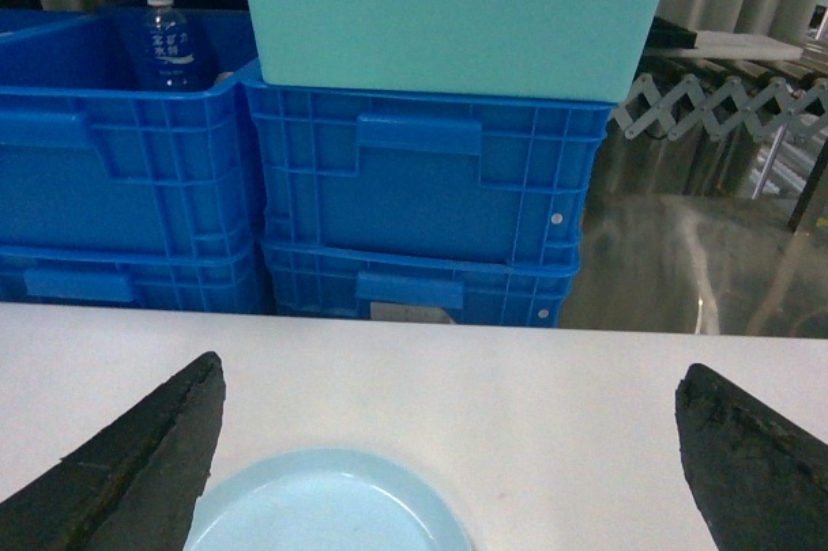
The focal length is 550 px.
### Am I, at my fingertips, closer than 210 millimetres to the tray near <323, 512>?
nope

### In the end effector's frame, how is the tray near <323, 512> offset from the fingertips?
left by 61 millimetres, down by 247 millimetres, forward by 137 millimetres

